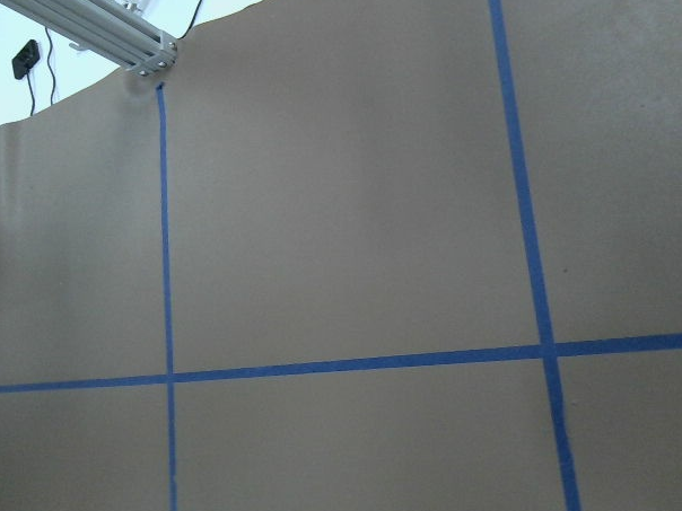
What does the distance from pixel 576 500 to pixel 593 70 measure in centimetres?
31.1

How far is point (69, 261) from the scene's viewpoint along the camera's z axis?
68.7 cm

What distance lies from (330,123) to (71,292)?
419 mm

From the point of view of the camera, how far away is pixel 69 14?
0.528m

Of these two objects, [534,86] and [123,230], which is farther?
[123,230]

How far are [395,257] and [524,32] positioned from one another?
211mm

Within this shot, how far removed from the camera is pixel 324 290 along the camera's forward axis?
483 mm

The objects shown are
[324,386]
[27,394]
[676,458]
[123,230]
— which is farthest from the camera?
[27,394]

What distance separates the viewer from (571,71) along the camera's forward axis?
1.304 feet

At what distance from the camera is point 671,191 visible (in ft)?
1.164

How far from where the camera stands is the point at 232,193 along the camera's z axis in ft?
1.825

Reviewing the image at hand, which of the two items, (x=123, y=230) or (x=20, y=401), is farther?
(x=20, y=401)

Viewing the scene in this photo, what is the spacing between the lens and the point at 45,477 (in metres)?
0.656

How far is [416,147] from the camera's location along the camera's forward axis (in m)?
0.455

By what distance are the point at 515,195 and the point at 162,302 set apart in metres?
0.397

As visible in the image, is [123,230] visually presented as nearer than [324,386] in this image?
No

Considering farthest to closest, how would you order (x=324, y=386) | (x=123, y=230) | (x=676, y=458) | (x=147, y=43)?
(x=123, y=230) → (x=147, y=43) → (x=324, y=386) → (x=676, y=458)

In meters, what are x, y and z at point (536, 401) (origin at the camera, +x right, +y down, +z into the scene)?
(0.143, 0.106, 0.381)

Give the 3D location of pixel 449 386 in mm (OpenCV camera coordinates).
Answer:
(87, 104, 414)

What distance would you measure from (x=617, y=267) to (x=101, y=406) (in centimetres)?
56.8

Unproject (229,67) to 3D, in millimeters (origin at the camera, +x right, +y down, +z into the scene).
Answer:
(-124, -211, 581)

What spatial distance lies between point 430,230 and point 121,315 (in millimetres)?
395

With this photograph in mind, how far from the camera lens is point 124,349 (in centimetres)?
61.0
